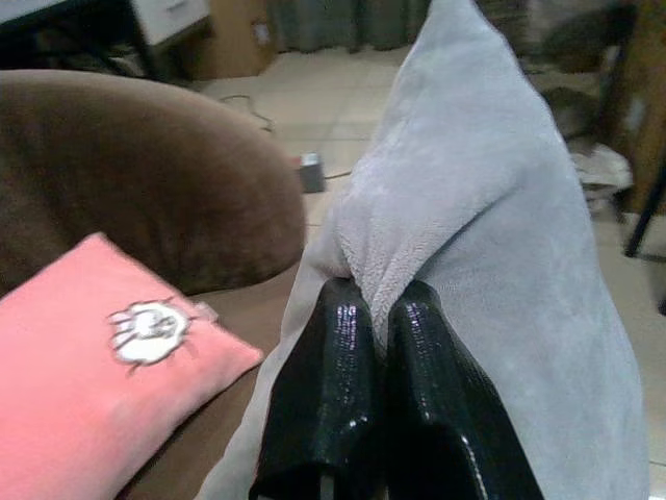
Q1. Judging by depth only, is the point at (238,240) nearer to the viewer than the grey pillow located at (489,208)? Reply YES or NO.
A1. NO.

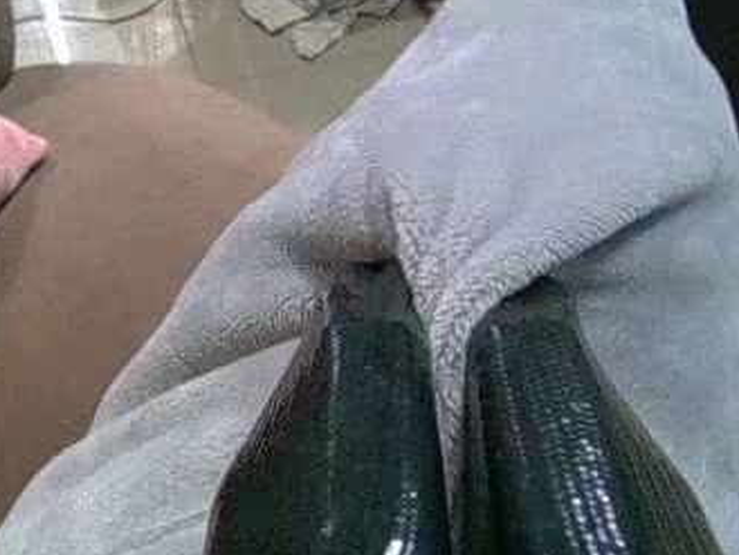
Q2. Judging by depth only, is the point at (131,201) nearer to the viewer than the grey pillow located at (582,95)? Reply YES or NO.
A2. NO.

